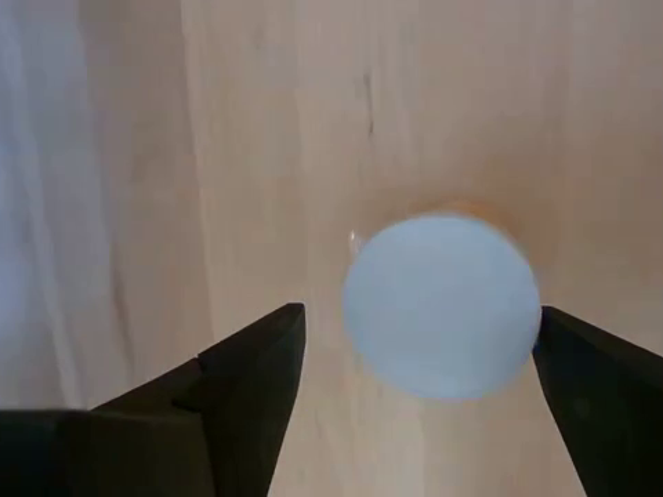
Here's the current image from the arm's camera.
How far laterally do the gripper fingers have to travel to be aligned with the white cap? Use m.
0.003 meters to the right.
